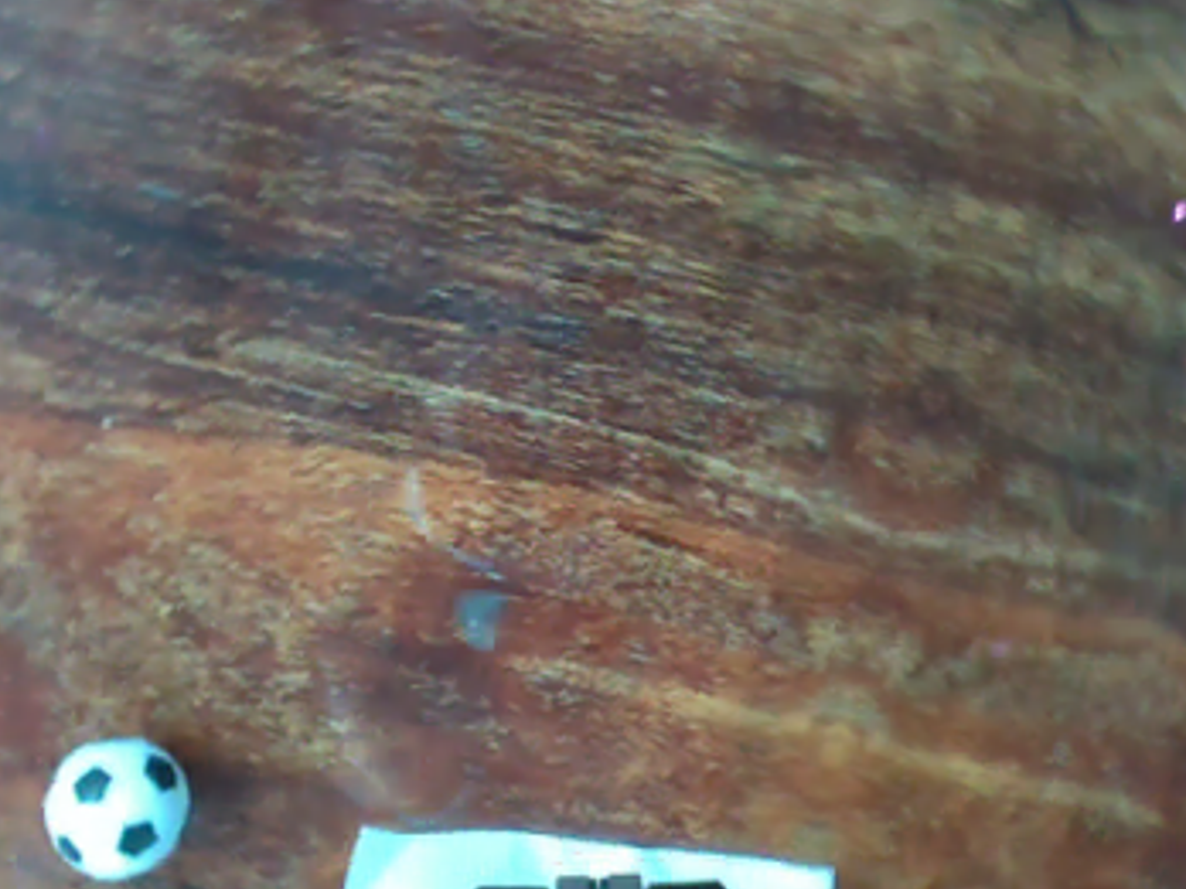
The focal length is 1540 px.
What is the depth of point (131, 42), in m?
0.400
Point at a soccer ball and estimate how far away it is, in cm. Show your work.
Location: (120, 802)
Edges: (46, 810), (189, 810)
Apparent size = 189 - 46 = 143 px
Real size ≈ 3.5 cm
Depth = focal length · real size / apparent size = 1540 · 3.5 / 143 = 37.7 cm
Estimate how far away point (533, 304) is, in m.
0.413
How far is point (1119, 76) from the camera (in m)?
0.411
